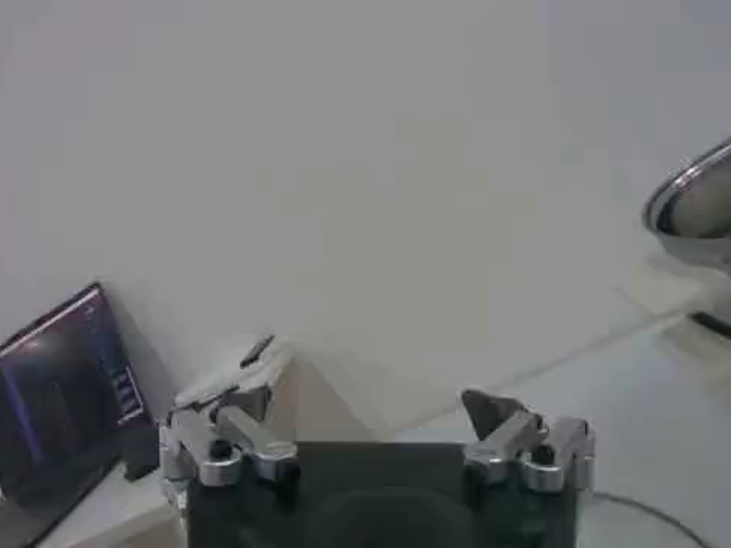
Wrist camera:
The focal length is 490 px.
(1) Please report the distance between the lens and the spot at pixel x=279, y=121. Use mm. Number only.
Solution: 679
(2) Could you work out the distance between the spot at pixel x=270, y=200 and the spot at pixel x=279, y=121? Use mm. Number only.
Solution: 111
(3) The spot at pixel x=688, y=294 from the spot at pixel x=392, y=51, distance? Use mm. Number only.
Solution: 472
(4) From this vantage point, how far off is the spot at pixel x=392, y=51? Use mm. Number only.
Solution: 633
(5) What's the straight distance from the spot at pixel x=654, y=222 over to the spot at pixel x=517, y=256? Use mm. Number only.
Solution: 299
